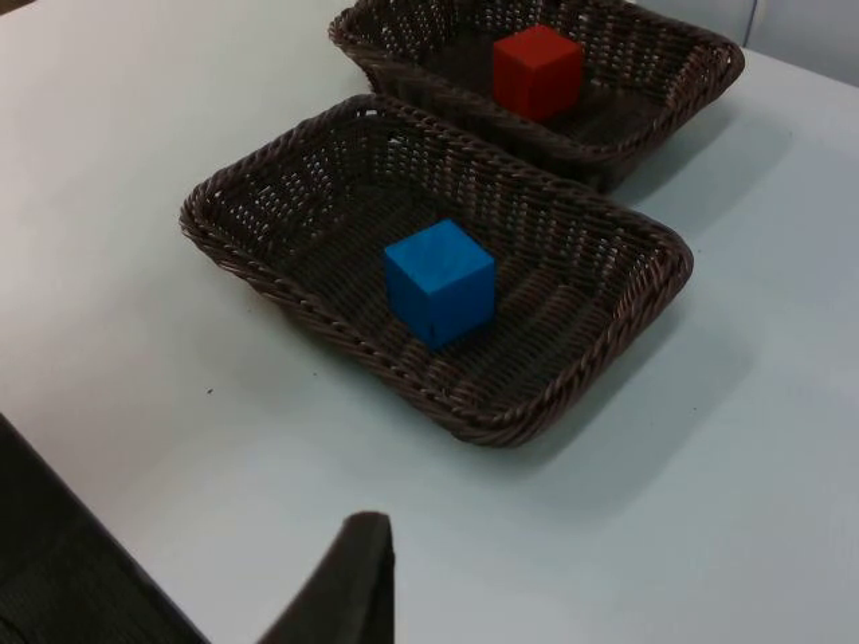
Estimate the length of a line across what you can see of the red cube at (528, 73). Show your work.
Real span ≈ 6.9 cm
Edges: (494, 73), (583, 73)
Apparent span = 583 − 494 = 89 px
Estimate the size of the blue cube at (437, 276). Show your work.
Real span ≈ 6.9 cm
Edges: (414, 234), (468, 332)
Apparent span = √((468 − 414)² + (332 − 234)²) = 112 px
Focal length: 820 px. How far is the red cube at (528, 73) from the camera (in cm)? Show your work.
Depth = focal length × real span / apparent span = 820 × 6.9 / 89 = 63.6 cm
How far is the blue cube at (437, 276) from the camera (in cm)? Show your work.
Depth = focal length × real span / apparent span = 820 × 6.9 / 112 = 50.5 cm
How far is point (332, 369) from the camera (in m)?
0.52
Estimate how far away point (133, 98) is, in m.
0.74
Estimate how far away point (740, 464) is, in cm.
45.5
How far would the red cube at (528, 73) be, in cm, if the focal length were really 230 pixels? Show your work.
Depth = focal length × real span / apparent span = 230 × 6.9 / 89 = 17.8 cm
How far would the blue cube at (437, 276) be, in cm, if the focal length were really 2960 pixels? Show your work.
Depth = focal length × real span / apparent span = 2960 × 6.9 / 112 = 182.4 cm
